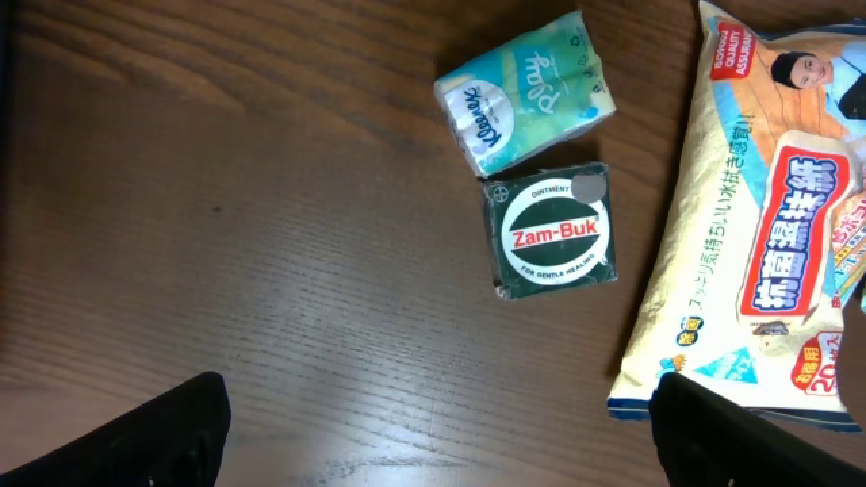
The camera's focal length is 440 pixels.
Q: Quick one: is the green packet @ <548, 223> under 3 cm wide?
A: nope
Q: What depth would a depth sensor at the camera report for the green packet @ <548, 223>?
A: roughly 22.4 cm
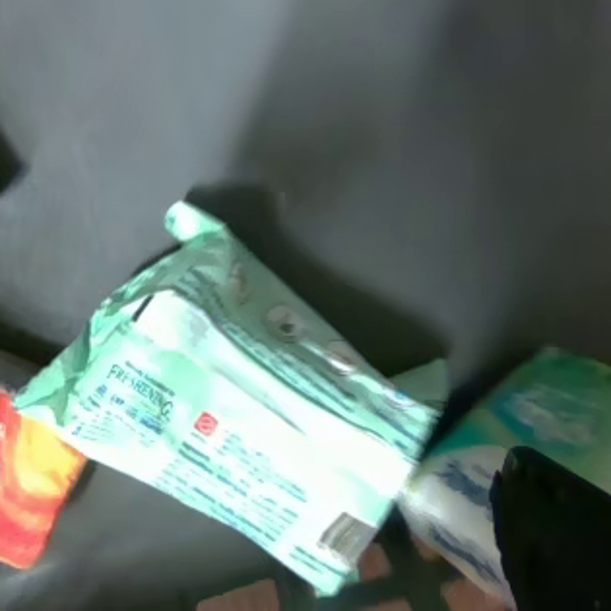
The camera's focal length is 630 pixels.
Q: What depth would a depth sensor at the camera report for the green packet @ <208, 390>?
A: roughly 16.3 cm
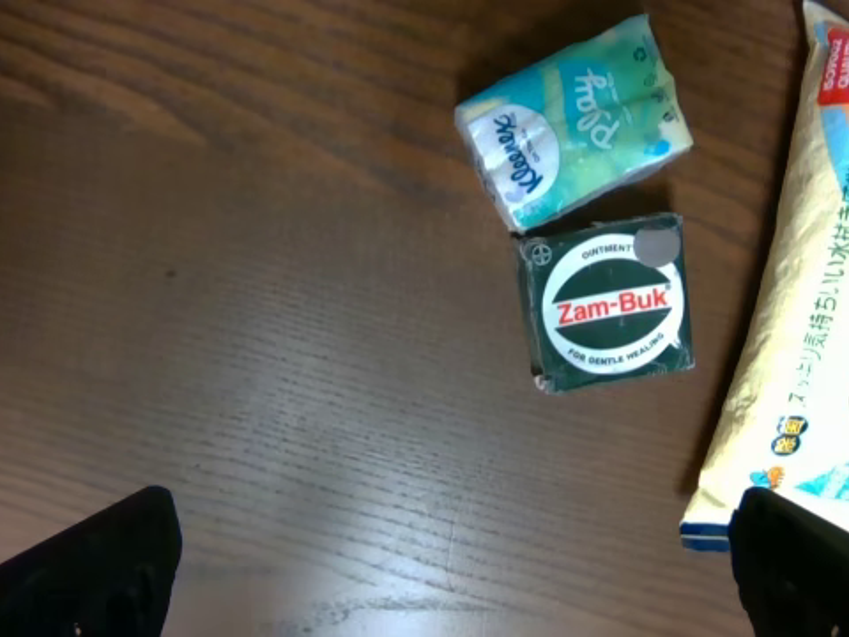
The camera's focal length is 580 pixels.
Q: What depth would a depth sensor at the camera report for the green packet @ <573, 126>?
A: roughly 20.3 cm
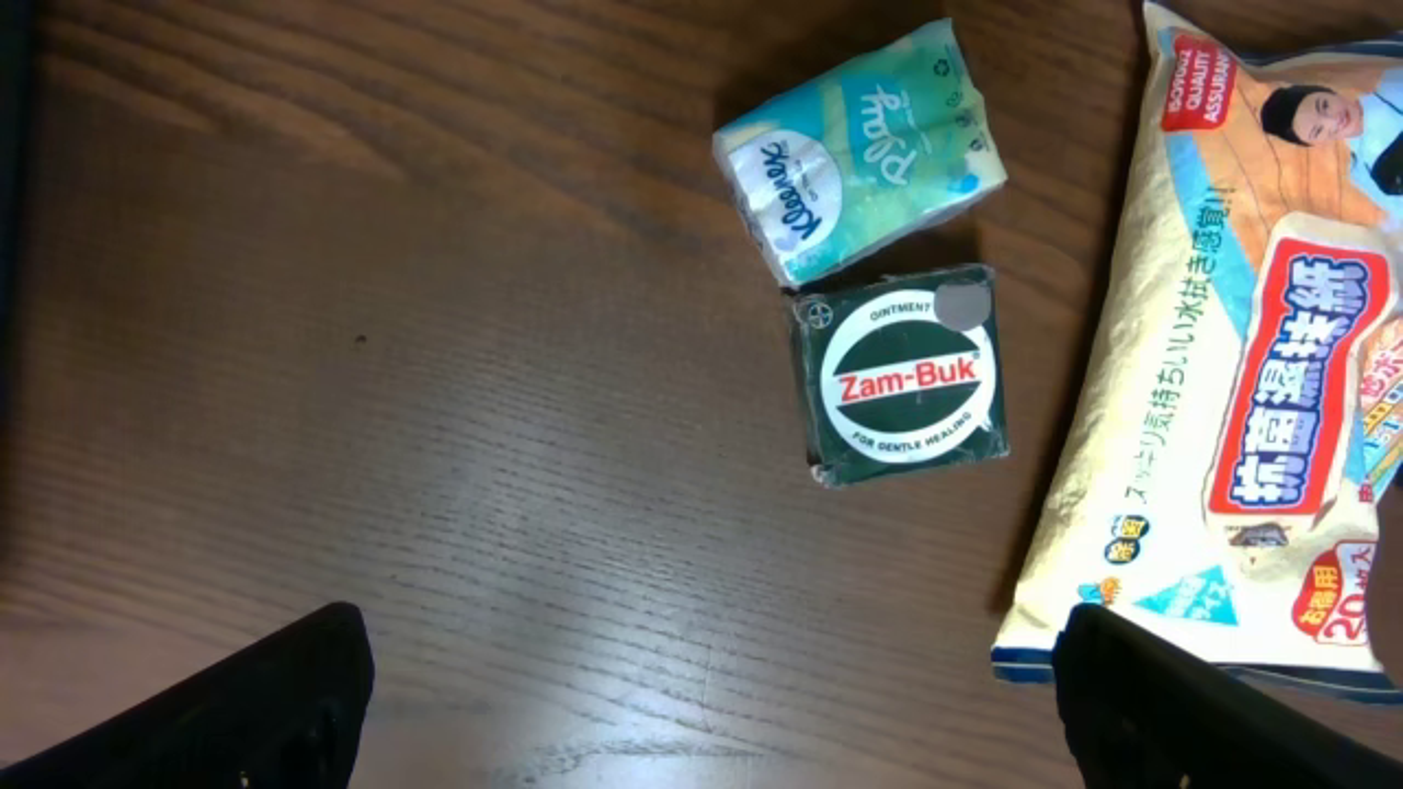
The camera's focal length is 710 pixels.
Q: What depth would a depth sensor at the camera report for the green packet @ <860, 161>?
A: roughly 20.3 cm
